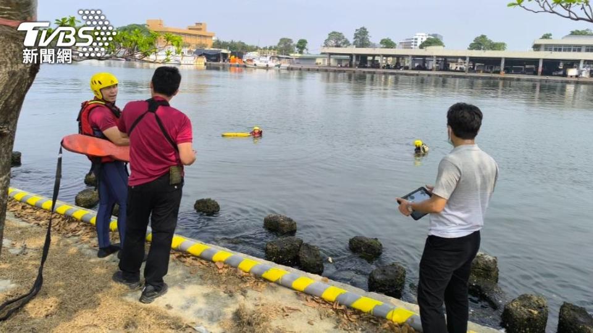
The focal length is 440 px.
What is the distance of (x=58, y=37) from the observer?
13.8ft

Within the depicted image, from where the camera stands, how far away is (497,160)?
1592 cm

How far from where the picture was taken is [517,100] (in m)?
38.2

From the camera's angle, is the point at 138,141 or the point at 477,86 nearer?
the point at 138,141

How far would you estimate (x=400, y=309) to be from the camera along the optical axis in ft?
13.4

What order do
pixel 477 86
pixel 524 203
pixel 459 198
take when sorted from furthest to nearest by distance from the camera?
1. pixel 477 86
2. pixel 524 203
3. pixel 459 198

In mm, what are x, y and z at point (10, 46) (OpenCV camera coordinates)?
(-1697, -714, 2615)

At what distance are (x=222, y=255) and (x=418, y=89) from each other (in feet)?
157

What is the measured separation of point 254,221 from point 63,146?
15.8 ft

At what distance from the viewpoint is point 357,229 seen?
8.82 m

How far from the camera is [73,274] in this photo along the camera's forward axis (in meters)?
4.62

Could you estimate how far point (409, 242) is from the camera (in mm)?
8250

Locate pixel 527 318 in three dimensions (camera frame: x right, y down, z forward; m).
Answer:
(2.68, 1.76, 5.10)

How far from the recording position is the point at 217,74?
72938 mm

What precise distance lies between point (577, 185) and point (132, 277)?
1321 cm

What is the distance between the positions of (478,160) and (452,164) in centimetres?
21

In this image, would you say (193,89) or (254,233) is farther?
(193,89)

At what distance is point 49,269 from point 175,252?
1319 millimetres

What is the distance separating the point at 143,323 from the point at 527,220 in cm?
879

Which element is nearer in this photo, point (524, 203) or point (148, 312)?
point (148, 312)

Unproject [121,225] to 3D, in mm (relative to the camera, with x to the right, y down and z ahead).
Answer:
(-1924, 648, 4836)

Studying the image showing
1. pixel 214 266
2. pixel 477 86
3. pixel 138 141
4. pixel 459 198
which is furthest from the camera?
pixel 477 86

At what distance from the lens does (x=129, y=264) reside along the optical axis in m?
4.33
